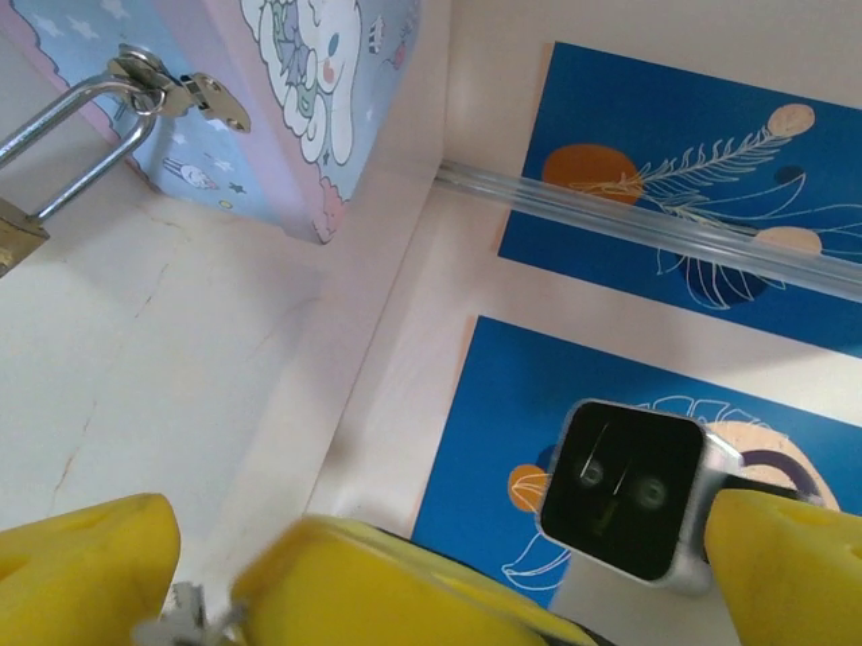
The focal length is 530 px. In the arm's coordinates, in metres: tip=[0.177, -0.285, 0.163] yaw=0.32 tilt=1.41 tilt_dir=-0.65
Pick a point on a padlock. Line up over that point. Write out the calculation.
Padlock: pixel (22, 232)
Spot straight below the gripper: left of the picture
Error right in the picture ≈ 0.031 m
Error up in the picture ≈ -0.031 m
Picture right, in the arm's axes = (cos(yaw), sin(yaw)) = (cos(0.32), sin(0.32)) = (0.949, 0.315)
Picture up, in the arm's axes = (-sin(yaw), cos(yaw)) = (-0.315, 0.949)
Move = error right * picture right + error up * picture up = 0.031 * (0.949, 0.315) + (-0.031) * (-0.315, 0.949) = (0.039, -0.020) m
New position = tip + move = (0.177, -0.285) + (0.039, -0.020) = (0.216, -0.305) m
Distance to move = sqrt(0.039^2 + (-0.020)^2) = 0.044 m
Lined up before moving (within 0.02 m)? 0.044 >= 0.02, so no
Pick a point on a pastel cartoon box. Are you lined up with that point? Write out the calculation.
Pastel cartoon box: pixel (313, 67)
Spot straight below the gripper: left of the picture
Error right in the picture ≈ 0.104 m
Error up in the picture ≈ -0.047 m
Picture right, in the arm's axes = (cos(yaw), sin(yaw)) = (cos(0.32), sin(0.32)) = (0.949, 0.315)
Picture up, in the arm's axes = (-sin(yaw), cos(yaw)) = (-0.315, 0.949)
Move = error right * picture right + error up * picture up = 0.104 * (0.949, 0.315) + (-0.047) * (-0.315, 0.949) = (0.114, -0.012) m
New position = tip + move = (0.177, -0.285) + (0.114, -0.012) = (0.291, -0.297) m
Distance to move = sqrt(0.114^2 + (-0.012)^2) = 0.115 m
Lined up (within 0.02 m)? 0.115 >= 0.02, so no
